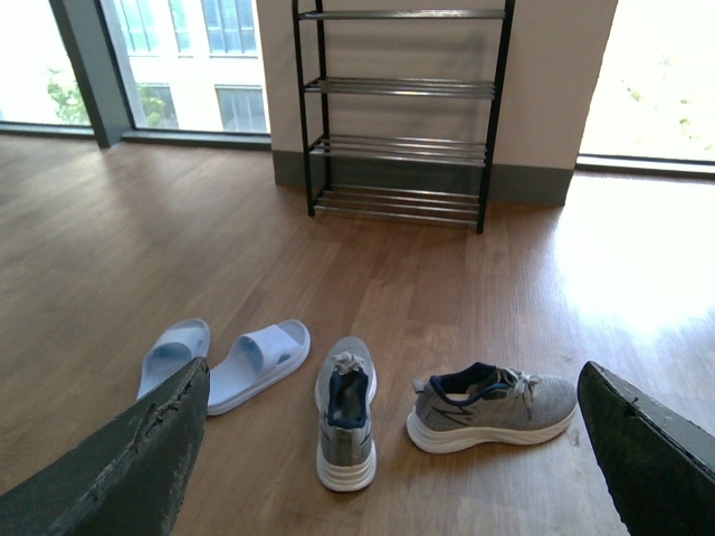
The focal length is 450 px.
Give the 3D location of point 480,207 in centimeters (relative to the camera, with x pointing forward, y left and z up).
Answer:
(122.9, -34.0, 18.3)

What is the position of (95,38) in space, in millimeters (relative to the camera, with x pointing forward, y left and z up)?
(1758, 1046, 938)

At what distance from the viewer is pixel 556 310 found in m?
0.910

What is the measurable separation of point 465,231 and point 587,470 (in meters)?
0.705

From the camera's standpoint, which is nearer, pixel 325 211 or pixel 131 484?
pixel 131 484

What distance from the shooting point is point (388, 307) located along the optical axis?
922 mm

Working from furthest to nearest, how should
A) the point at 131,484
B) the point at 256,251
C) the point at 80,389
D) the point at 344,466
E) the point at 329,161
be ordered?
the point at 329,161
the point at 256,251
the point at 80,389
the point at 344,466
the point at 131,484

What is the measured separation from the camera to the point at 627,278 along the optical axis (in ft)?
3.313

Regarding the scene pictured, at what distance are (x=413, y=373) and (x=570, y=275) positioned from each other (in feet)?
1.634

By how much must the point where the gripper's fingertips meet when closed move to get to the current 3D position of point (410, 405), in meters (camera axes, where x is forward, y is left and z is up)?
(0.614, -0.077, -0.191)

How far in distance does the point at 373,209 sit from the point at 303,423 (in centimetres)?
78.1

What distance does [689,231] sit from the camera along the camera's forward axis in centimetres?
119.3

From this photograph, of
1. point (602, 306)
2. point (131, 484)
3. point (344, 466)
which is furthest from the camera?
point (602, 306)

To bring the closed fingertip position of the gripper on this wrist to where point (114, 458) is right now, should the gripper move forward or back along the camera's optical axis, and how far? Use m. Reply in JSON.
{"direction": "back", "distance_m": 0.033}

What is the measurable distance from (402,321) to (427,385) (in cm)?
24.1

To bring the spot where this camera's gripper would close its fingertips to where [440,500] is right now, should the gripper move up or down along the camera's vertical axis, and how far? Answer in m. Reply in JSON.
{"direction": "down", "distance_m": 0.281}

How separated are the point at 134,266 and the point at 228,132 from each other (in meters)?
1.019

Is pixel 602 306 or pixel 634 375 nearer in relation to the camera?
pixel 634 375

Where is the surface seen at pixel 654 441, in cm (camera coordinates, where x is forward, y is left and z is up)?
(7.6, -5.1, -2.9)

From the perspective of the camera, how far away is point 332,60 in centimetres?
120.3

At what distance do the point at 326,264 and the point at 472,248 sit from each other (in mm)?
371

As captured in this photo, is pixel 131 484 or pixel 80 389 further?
pixel 80 389

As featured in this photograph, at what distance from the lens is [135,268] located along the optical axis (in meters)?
1.061

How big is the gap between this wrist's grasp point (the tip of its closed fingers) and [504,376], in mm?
578

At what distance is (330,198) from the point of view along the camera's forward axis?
1397 mm

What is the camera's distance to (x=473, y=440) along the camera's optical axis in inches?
25.25

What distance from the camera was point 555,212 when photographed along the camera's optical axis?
1300 millimetres
